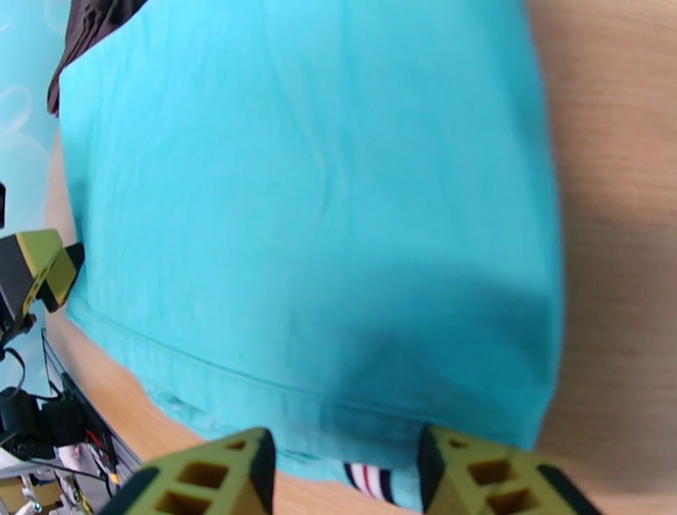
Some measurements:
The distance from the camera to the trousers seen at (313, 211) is 5.1 inches.
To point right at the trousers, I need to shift 0.6 inches to the left and 1.7 inches up.
